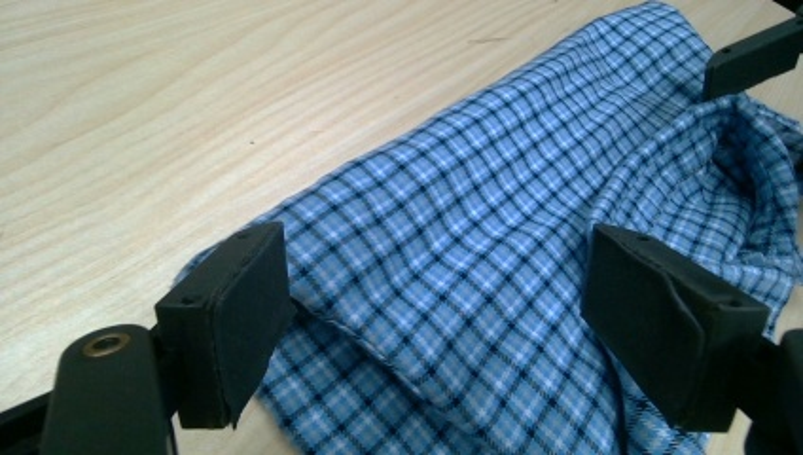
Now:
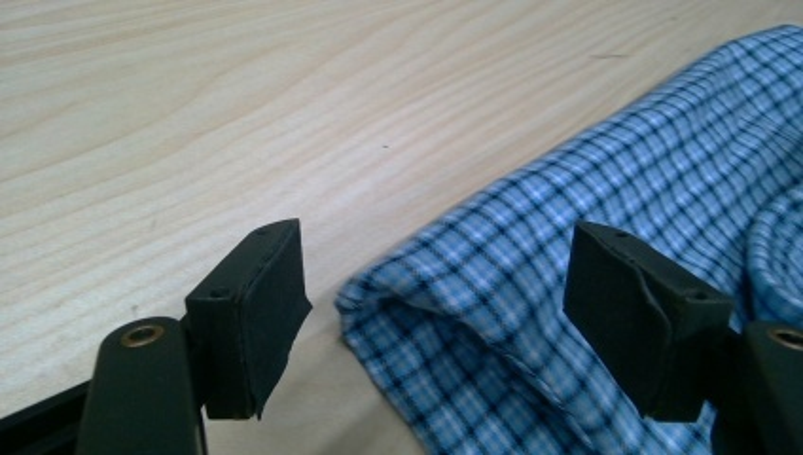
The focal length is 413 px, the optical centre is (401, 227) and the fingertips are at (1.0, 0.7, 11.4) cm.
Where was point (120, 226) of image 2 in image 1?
out of view
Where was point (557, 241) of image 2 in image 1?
[397, 213]
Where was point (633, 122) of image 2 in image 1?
[487, 98]
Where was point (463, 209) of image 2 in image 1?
[302, 192]
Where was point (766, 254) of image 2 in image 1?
[606, 205]
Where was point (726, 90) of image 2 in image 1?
[587, 63]
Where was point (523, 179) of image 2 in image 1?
[368, 159]
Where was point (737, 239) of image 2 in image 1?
[590, 197]
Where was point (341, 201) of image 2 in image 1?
[203, 198]
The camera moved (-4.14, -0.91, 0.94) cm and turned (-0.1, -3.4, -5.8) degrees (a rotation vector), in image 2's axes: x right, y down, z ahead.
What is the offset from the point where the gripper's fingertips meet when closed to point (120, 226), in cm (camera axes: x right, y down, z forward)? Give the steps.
Same point in image 1: out of view, so can't triangulate
Depth: about 12.4 cm
Right of the camera = (x - centre x) * depth / focal length = (120 - 401) * 12.4 / 413 = -8.4 cm
Down from the camera = (y - centre y) * depth / focal length = (226 - 227) * 12.4 / 413 = 0.0 cm
From the fingertips = (right, down, depth) - fingertips = (-8.4, 0.0, 12.4) - (1.0, 0.7, 11.4) = (-9.4, -0.7, 1.0) cm
Would the fingertips close on that exact spot? no
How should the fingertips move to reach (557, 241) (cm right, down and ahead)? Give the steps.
Same point in image 1: (397, 213)
Lens distortion: small
Without the rotation = (397, 213) rotated by (0.1, 3.4, 5.8) degrees = (423, 213)
Parallax in x = 423 - 557 = -134 px
Pixels from centre = 423 - 401 = 22 px
Depth = (focal length * move right - pixels from centre * move ahead) / parallax = (413 * (-4.14) - 22 * 0.94) / (-134) = (-1709.82 - 20.68) / (-134) = -1730.5 / (-134) = 12.9 cm
Right of the camera = (x - centre x) * depth / focal length = (557 - 401) * 12.9 / 413 = 4.9 cm
Down from the camera = (y - centre y) * depth / focal length = (241 - 227) * 12.9 / 413 = 0.4 cm
From the fingertips = (right, down, depth) - fingertips = (4.9, 0.4, 12.9) - (1.0, 0.7, 11.4) = (3.9, -0.3, 1.5) cm
Would the fingertips close on that exact spot? no
